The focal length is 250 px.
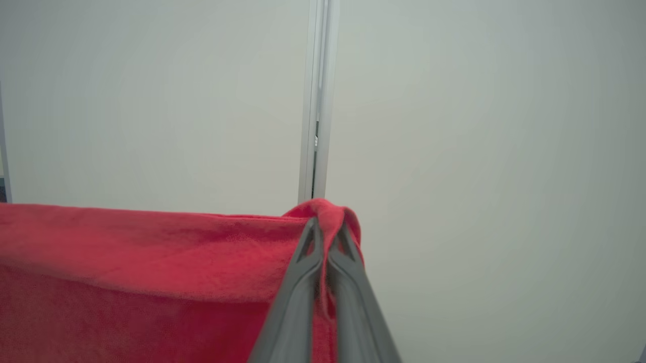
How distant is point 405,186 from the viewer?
0.656 m

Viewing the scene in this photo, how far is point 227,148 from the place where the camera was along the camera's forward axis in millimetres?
690

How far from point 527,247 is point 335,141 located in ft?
1.891

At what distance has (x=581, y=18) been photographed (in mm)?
549

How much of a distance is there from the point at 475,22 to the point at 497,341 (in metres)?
0.843

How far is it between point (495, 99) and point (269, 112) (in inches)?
22.51

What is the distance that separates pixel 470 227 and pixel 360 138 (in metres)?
0.373

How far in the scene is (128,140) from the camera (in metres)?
0.713

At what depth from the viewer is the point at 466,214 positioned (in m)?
0.647

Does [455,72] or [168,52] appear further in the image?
[168,52]

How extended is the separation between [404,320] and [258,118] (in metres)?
0.697

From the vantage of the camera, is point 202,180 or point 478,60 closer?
point 478,60

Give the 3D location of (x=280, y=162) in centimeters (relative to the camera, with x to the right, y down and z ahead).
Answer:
(-11.3, -10.9, 68.0)

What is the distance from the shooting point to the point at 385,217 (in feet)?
2.211

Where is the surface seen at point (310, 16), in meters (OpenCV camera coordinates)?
(-0.028, -0.477, 0.631)

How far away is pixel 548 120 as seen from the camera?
0.592 m

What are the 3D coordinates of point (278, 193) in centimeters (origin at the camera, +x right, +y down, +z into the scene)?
(-12.0, -2.4, 69.3)

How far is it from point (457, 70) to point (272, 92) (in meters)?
0.469

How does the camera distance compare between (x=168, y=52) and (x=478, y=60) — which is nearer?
(x=478, y=60)

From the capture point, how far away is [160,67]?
677 millimetres

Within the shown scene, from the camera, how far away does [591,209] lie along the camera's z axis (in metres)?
0.608
